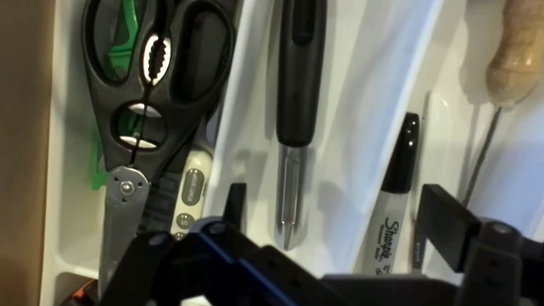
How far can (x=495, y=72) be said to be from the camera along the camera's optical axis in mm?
197

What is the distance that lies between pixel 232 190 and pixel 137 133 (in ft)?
0.278

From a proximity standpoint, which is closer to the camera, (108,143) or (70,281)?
(108,143)

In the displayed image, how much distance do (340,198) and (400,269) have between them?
0.235 ft

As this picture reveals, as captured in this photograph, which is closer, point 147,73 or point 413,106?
point 147,73

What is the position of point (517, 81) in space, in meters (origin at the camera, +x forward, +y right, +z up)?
(0.191, 0.133, 0.039)

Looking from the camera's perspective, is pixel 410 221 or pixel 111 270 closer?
pixel 111 270

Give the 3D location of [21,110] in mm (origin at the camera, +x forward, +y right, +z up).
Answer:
(170, -124, 21)

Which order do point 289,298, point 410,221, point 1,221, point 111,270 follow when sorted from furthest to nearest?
point 410,221 → point 111,270 → point 1,221 → point 289,298

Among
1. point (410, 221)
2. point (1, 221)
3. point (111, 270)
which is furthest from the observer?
point (410, 221)

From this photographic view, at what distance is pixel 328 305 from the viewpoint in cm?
7.4

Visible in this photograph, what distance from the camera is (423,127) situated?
8.66 inches

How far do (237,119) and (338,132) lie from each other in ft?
0.217

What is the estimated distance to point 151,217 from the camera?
0.217 metres

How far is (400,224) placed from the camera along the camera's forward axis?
0.226 metres

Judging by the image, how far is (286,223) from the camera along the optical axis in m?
0.226

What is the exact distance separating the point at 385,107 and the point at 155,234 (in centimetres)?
13.9

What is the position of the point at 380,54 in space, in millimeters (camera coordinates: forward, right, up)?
(204, 63, 58)

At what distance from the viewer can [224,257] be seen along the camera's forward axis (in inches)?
3.99

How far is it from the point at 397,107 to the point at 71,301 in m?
0.232

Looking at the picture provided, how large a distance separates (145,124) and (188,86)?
33mm

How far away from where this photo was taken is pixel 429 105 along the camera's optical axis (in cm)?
21.7

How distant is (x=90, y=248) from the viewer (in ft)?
0.736
